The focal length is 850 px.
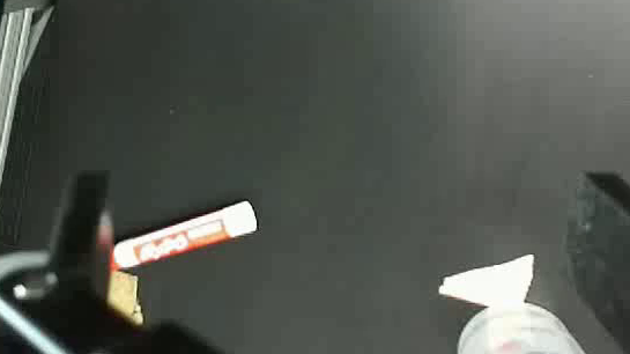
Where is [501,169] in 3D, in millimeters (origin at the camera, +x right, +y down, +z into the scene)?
(109, -6, 536)

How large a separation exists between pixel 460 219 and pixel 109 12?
251mm

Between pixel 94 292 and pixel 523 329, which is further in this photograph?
pixel 523 329

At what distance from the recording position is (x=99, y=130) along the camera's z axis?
1.750 ft

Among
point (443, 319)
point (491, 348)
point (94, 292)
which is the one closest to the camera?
point (94, 292)

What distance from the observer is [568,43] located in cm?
51.2

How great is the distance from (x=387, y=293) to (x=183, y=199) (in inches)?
5.66

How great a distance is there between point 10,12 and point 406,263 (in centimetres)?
28.8

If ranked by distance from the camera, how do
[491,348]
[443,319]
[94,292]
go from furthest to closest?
1. [443,319]
2. [491,348]
3. [94,292]

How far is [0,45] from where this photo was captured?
1.489ft

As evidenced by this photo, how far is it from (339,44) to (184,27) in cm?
9.4

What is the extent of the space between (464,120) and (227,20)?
0.15 meters

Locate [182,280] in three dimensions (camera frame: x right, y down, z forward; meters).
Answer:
(-0.090, 0.069, 0.569)

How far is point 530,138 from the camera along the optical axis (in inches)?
20.84

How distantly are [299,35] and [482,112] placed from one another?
11.7cm

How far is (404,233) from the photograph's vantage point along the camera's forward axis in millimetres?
551

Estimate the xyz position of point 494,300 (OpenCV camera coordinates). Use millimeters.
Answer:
(109, 75, 563)

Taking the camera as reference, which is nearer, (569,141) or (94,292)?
(94,292)

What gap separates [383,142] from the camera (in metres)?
0.53

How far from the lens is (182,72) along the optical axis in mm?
519

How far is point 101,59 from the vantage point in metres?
0.52

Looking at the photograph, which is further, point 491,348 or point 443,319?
point 443,319

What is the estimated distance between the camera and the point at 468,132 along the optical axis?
52.9 cm
